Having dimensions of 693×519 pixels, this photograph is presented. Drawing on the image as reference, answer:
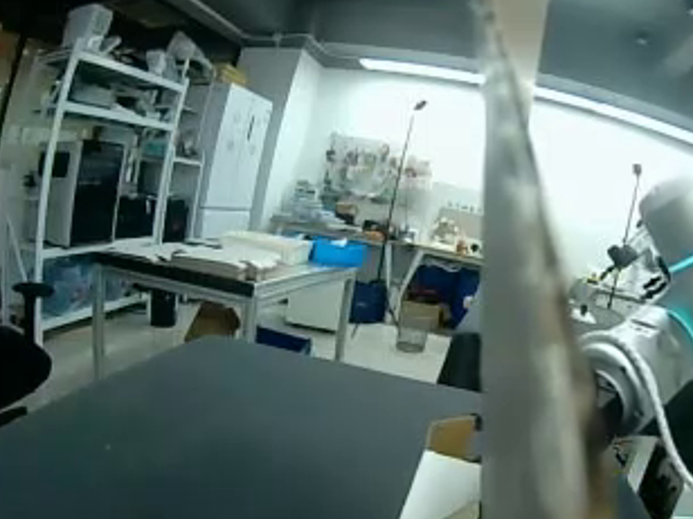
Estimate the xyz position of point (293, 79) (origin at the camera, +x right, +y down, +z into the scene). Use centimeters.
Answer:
(-60.1, -174.0, 438.9)

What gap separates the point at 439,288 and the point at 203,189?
7.363ft

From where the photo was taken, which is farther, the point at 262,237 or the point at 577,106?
the point at 577,106

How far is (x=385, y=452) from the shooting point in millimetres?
495

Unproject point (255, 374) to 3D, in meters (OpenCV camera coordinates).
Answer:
(-0.140, 0.162, 0.683)

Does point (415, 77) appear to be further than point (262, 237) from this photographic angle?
Yes

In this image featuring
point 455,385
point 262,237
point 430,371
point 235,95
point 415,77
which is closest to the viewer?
point 455,385

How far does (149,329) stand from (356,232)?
2247mm

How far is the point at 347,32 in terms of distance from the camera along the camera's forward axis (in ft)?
14.601

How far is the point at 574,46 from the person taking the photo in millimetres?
3791

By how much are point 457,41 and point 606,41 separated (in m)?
1.406

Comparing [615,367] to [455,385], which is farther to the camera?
[455,385]

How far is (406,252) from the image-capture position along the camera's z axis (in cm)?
445.4

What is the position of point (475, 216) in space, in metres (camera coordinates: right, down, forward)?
(1.246, -0.432, 4.515)

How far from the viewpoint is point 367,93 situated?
4.862 m

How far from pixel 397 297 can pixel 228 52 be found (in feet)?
10.100

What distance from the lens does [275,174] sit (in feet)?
15.218

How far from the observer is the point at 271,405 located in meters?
0.582

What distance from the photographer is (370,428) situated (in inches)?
21.65

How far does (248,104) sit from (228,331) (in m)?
2.537

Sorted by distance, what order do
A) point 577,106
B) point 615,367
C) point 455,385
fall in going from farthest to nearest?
point 577,106
point 455,385
point 615,367

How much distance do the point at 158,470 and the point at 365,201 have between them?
4.560 m

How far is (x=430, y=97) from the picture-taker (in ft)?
15.326
